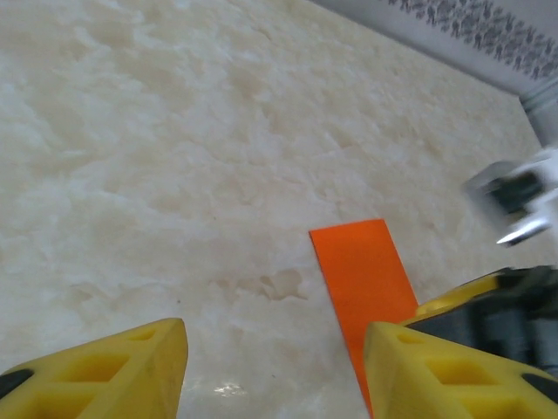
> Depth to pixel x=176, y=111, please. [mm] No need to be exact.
About 313 millimetres from the camera.
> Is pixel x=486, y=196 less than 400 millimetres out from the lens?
yes
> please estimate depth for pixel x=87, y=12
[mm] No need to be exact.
Close to 315 millimetres.
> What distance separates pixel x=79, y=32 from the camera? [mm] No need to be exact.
Maybe 302 millimetres.
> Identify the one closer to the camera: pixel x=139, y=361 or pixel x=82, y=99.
That's pixel x=139, y=361.
